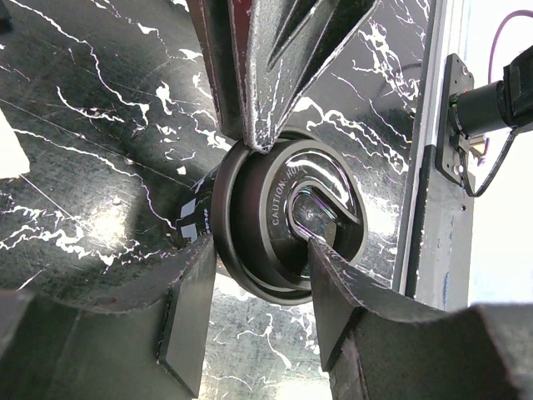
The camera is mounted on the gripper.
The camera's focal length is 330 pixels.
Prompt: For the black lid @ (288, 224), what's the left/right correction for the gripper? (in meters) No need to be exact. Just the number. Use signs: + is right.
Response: +0.01

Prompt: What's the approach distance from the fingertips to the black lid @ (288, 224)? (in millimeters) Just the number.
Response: 5

